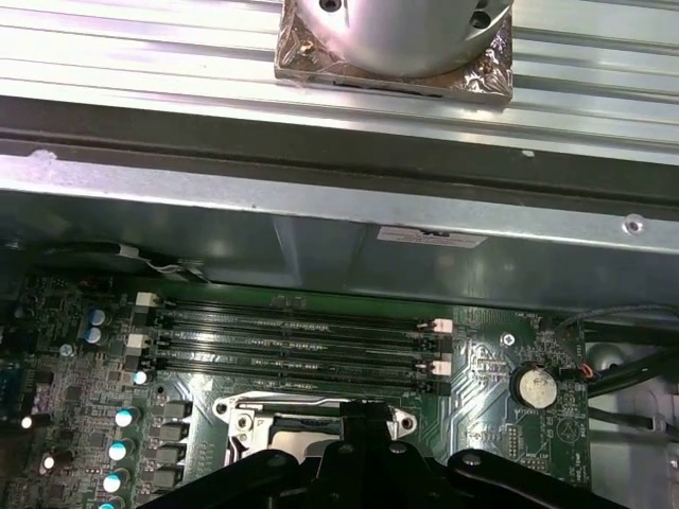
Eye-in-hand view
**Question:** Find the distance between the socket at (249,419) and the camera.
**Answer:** about 20.8 cm

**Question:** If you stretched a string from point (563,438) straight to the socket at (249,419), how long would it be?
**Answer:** about 16.3 cm

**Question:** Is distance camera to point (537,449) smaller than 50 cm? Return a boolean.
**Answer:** true

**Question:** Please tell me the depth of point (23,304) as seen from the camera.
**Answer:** about 21.6 cm

